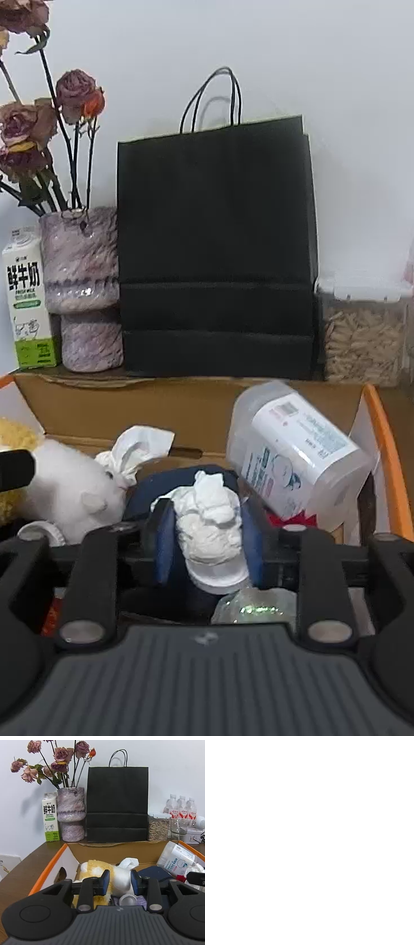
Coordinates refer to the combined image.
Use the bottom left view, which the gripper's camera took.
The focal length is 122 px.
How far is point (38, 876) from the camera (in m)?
0.267
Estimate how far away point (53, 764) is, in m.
0.316
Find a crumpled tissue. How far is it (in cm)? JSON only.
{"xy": [129, 862], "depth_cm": 27.6}
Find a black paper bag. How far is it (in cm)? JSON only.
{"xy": [117, 805], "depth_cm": 47.9}
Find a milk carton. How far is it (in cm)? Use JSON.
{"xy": [50, 818], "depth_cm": 49.1}
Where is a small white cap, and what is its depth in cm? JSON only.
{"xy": [128, 900], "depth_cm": 18.5}
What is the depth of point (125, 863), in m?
0.276
